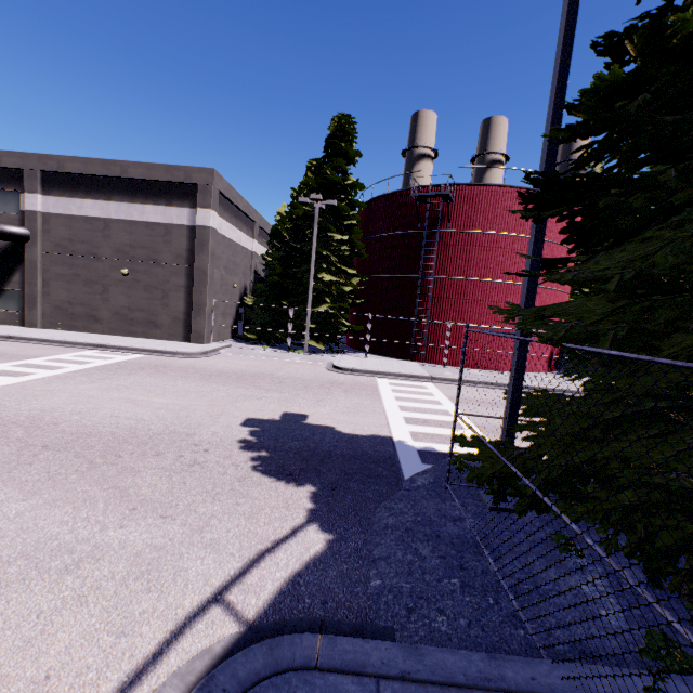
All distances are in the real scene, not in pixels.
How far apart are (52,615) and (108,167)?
2549cm

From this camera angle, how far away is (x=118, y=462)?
22.1 feet

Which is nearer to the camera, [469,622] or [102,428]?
[469,622]

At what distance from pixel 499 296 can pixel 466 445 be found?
20933 mm

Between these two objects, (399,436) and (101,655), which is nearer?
(101,655)

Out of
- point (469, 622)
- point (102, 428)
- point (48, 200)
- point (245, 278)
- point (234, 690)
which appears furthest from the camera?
point (245, 278)

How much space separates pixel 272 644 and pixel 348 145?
27.0 meters

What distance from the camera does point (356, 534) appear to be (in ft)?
17.2

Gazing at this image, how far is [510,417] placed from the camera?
6.02 m

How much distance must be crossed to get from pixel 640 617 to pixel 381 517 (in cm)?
330

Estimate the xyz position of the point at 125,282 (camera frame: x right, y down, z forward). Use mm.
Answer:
(-14329, -4169, 22422)

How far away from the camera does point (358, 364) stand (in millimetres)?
20234

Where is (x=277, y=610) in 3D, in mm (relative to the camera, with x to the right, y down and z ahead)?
(-758, 2907, 3820)

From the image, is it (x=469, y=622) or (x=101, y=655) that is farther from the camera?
(x=469, y=622)

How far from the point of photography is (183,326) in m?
22.6

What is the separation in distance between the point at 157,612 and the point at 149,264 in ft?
75.1

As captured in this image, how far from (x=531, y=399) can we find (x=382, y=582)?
14.4 ft

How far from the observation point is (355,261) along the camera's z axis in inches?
1208

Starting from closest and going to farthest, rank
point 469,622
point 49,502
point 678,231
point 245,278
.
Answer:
point 469,622 < point 678,231 < point 49,502 < point 245,278

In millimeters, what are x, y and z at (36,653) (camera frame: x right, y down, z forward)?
(-2815, 2786, 3145)

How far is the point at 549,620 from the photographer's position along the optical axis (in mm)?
3865

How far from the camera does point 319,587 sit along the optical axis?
13.7 feet

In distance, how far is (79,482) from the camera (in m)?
5.93
